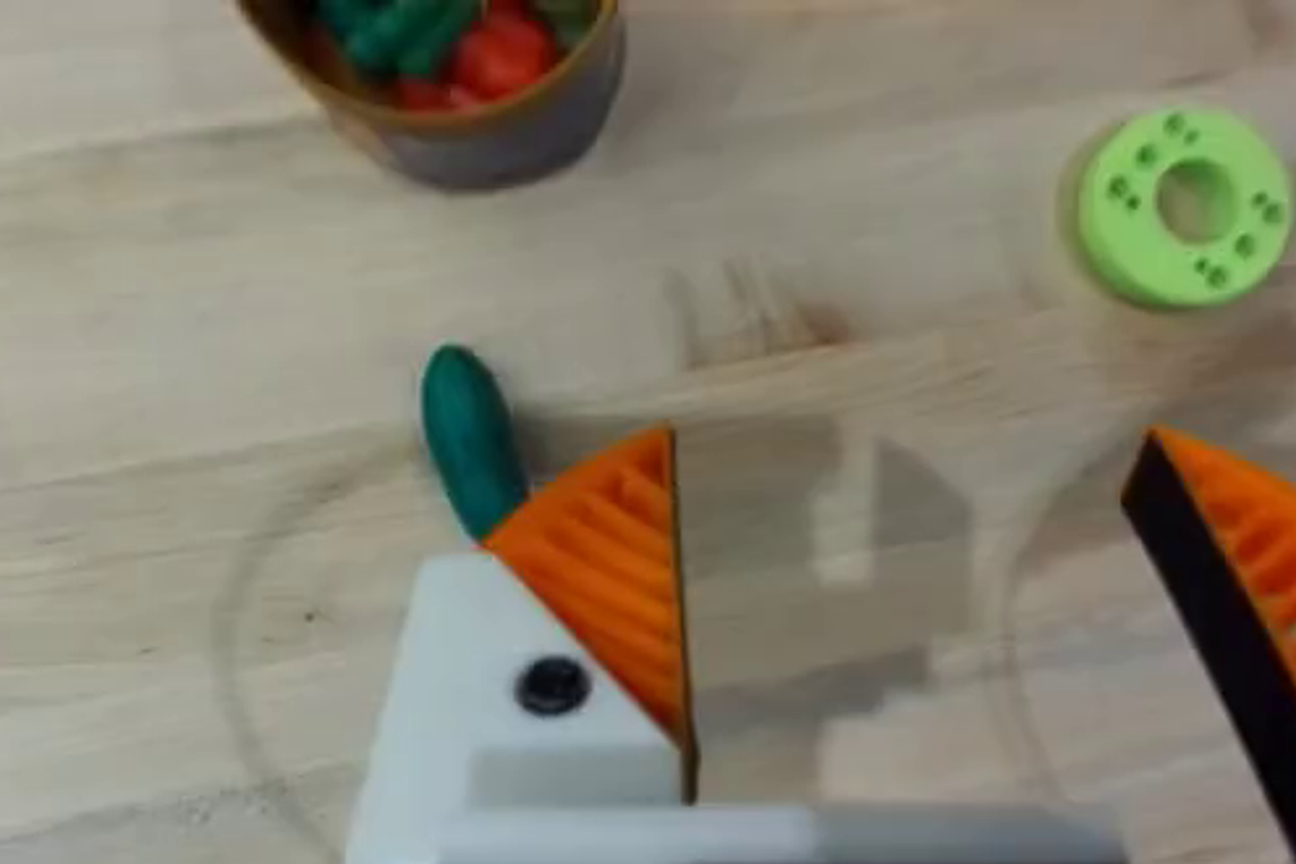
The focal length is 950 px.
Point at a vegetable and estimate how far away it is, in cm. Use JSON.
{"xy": [467, 438], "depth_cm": 38.3}
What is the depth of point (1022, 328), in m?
0.447
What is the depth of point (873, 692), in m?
0.411
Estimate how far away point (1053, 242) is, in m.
0.457
